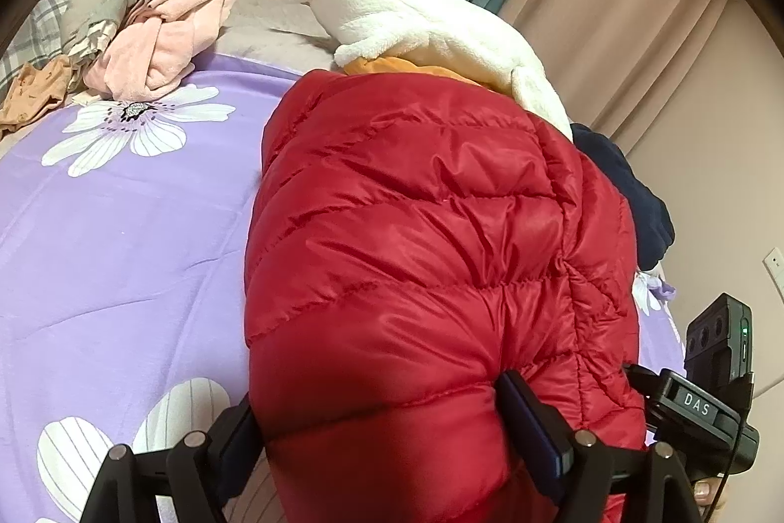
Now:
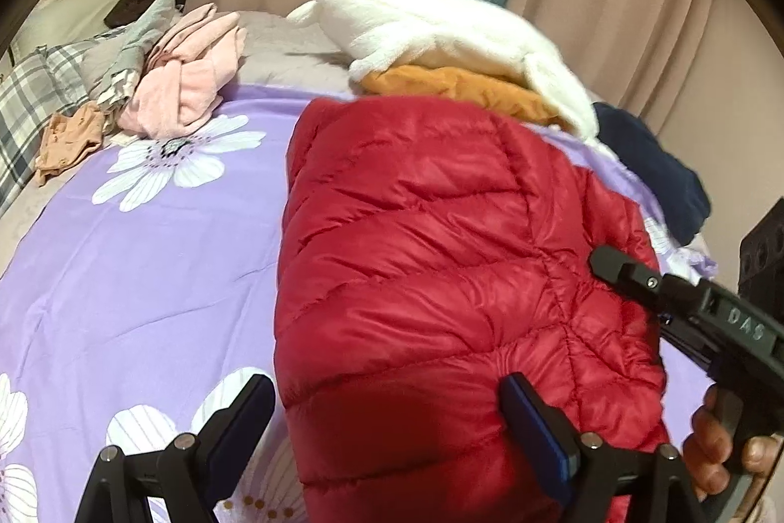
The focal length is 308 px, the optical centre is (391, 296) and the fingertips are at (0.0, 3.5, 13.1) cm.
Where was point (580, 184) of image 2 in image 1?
[614, 198]
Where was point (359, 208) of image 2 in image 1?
[380, 189]
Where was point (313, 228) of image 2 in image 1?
[314, 205]
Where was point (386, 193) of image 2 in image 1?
[416, 177]
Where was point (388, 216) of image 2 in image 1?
[416, 205]
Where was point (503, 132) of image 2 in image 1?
[540, 132]
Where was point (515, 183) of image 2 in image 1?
[551, 189]
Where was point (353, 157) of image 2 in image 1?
[371, 130]
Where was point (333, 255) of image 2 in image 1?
[344, 242]
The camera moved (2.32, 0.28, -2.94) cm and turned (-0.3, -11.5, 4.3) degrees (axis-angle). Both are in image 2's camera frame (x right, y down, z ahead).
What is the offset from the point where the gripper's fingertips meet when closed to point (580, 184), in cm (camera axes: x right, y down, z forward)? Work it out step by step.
Match in image 1: (614, 198)
Lens distortion: too large to triangulate
Depth by eye ≈ 12.8 cm
Right of the camera ≈ 9.7 cm
Down from the camera ≈ -5.7 cm
Offset = (right, down, depth) - fingertips = (9.7, -5.7, 12.8) - (0.0, 3.5, 13.1) = (9.7, -9.2, -0.3) cm
Would closing now pinch that exact spot? no
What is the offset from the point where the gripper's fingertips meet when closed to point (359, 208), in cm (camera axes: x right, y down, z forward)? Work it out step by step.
Match in image 1: (380, 189)
Lens distortion: small
Corrected for the turn = (380, 189) rotated by (0.3, 11.5, -4.3) degrees = (434, 185)
Parallax in x = 434 - 359 = 75 px
Pixels from centre = 434 - 391 = 43 px
Depth = (focal length * move right - pixels from centre * move ahead) / parallax = (308 * 2.32 - 43 * (-2.94)) / 75 = (714.56 - (-126.42)) / 75 = 840.98 / 75 = 11.2 cm
Right of the camera = (x - centre x) * depth / focal length = (359 - 391) * 11.2 / 308 = -1.2 cm
Down from the camera = (y - centre y) * depth / focal length = (208 - 296) * 11.2 / 308 = -3.2 cm
Offset = (right, down, depth) - fingertips = (-1.2, -3.2, 11.2) - (0.0, 3.5, 13.1) = (-1.2, -6.7, -1.9) cm
Would closing now pinch that exact spot? no
